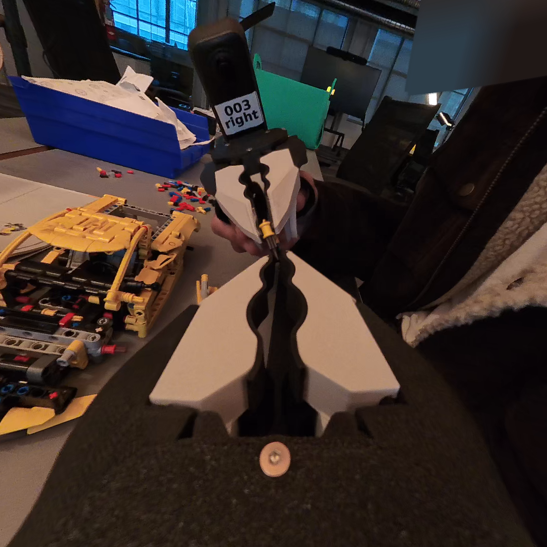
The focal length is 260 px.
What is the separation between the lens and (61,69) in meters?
1.047

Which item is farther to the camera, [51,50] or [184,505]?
[51,50]

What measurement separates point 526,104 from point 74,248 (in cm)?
38.4

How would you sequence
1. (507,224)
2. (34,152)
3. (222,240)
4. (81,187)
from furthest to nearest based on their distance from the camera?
(34,152) > (81,187) > (222,240) > (507,224)

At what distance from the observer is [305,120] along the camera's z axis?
4.283ft

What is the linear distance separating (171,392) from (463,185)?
0.324 meters

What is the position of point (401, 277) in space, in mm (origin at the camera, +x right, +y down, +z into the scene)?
(168, 6, 338)

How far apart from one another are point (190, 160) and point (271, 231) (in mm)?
493

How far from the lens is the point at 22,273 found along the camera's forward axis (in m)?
0.197

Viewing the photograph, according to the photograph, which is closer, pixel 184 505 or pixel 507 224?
pixel 184 505

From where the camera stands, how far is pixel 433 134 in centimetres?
336.3

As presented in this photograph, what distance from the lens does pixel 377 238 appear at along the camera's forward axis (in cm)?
35.8

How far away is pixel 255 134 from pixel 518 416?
0.982 ft

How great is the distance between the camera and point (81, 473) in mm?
51

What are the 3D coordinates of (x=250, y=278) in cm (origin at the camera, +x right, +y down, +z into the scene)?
(-0.9, 0.2, 10.8)

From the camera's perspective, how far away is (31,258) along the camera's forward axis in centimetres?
26.9

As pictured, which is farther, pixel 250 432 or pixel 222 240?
pixel 222 240

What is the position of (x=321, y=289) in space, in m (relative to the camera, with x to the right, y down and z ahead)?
(0.019, 0.006, 0.102)

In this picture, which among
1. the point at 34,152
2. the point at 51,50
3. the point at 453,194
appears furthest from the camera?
the point at 51,50

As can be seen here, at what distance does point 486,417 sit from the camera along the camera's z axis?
185mm

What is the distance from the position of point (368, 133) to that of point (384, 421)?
1565mm

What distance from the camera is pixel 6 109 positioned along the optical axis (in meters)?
2.582

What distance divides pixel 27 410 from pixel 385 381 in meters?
0.195
